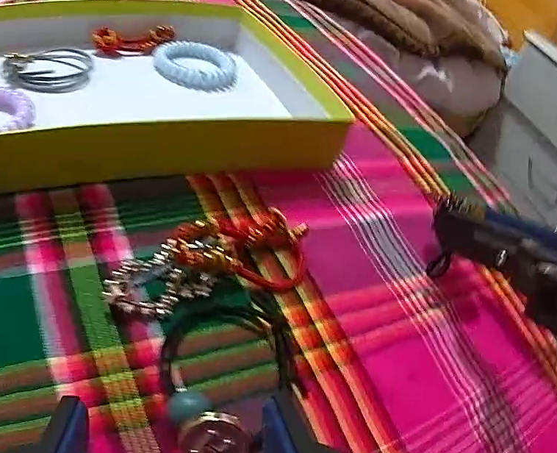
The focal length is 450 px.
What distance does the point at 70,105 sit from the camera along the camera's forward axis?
215mm

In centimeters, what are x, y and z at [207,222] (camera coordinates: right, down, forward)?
(-2.6, -0.2, 16.5)

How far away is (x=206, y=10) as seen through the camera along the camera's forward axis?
298mm

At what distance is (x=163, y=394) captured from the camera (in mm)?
132

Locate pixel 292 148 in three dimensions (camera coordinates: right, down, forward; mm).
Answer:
(8, -38, 221)

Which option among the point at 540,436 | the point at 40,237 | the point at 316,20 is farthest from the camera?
the point at 316,20

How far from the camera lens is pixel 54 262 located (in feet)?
0.494

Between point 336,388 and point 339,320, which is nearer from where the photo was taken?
point 336,388

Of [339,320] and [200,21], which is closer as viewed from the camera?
[339,320]

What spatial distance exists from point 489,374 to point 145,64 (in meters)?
0.260

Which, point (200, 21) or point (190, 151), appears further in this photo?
point (200, 21)

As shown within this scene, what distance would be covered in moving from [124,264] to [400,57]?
2.332 ft

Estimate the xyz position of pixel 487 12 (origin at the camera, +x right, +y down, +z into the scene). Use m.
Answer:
(0.637, -0.625, 1.116)

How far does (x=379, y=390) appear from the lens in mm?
161

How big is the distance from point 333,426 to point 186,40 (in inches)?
10.50

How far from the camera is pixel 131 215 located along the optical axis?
7.02 inches

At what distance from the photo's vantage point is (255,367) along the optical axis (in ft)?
0.495

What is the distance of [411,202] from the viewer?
25.7cm

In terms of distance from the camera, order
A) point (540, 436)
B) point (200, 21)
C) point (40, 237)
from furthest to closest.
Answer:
point (200, 21) → point (540, 436) → point (40, 237)

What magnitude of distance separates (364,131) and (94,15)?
192 millimetres

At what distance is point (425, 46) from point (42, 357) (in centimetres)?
81.3

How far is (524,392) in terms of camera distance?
191 mm

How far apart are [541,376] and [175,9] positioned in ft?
1.043
